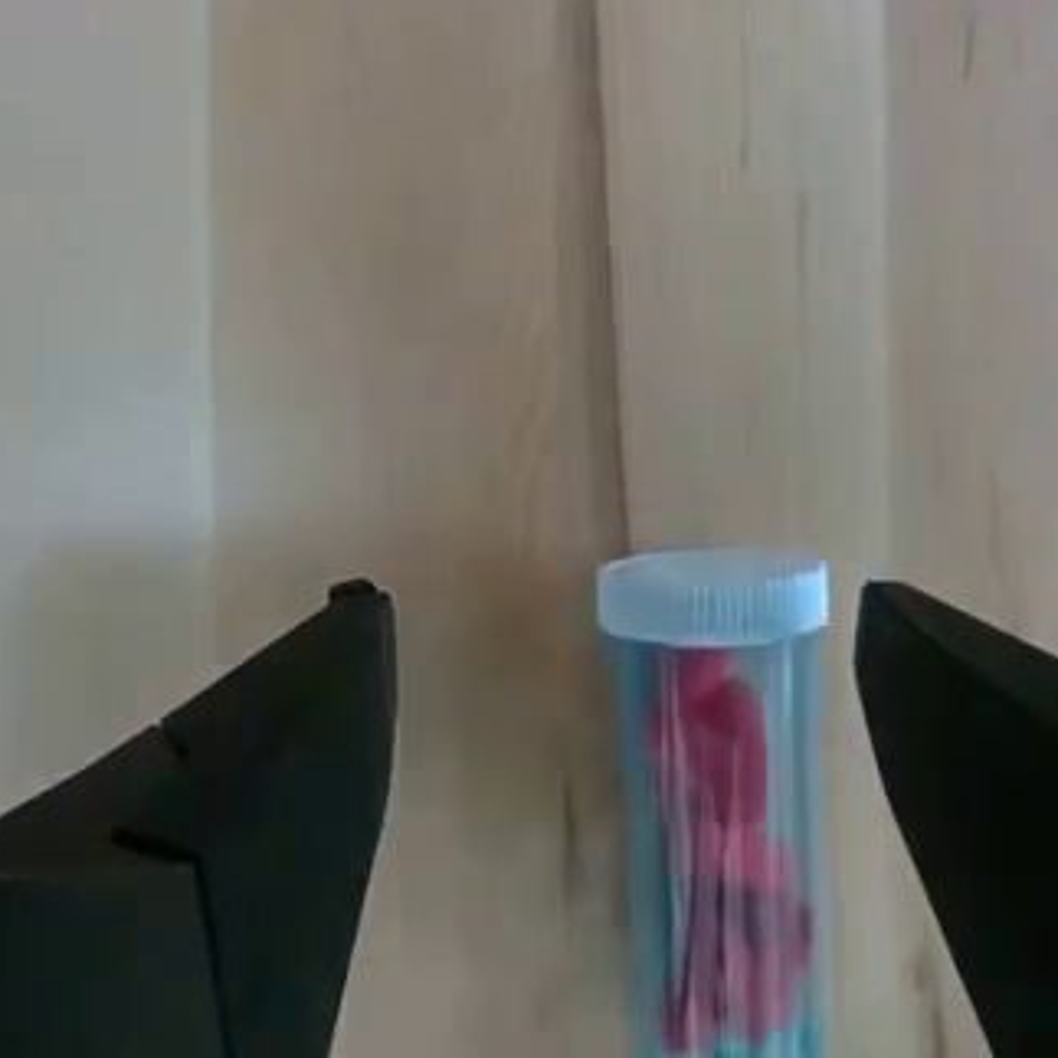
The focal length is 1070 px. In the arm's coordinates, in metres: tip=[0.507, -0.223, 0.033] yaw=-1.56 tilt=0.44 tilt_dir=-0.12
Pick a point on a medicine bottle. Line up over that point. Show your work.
Medicine bottle: at (712, 813)
Spot straight below the gripper: (634, 627)
Offset right in the picture ~ 0.009 m
Offset up in the picture ~ -0.021 m
Picture right, in the arm's axes = (cos(yaw), sin(yaw)) = (cos(-1.56), sin(-1.56)) = (0.011, -1.000)
Picture up, in the arm's axes = (-sin(yaw), cos(yaw)) = (1.000, 0.011)
Move = offset right * picture right + offset up * picture up = 0.009 * (0.011, -1.000) + (-0.021) * (1.000, 0.011) = (-0.021, -0.009) m
Goal = tip + move = (0.507, -0.223) + (-0.021, -0.009) = (0.486, -0.232) m
Length of the move = sqrt((-0.021)**2 + (-0.009)**2) = 0.023 m
Already lined up (within 0.02 m)? 0.023 >= 0.02, so no
